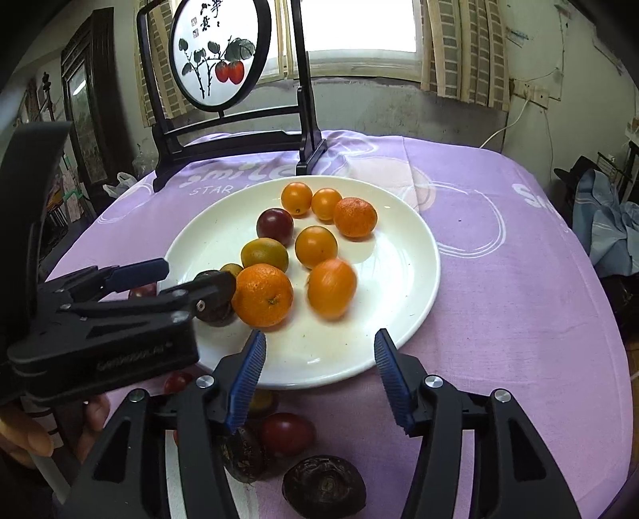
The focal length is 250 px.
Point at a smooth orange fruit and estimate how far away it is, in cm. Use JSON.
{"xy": [316, 244], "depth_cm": 20.5}
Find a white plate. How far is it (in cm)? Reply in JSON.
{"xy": [309, 352], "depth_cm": 16.8}
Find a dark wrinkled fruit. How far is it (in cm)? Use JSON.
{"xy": [334, 476], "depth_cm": 10.0}
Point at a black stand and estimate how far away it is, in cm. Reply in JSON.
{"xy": [176, 155], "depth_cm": 44.8}
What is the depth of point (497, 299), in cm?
18.1
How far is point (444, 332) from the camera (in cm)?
17.1
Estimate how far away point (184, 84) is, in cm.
34.8
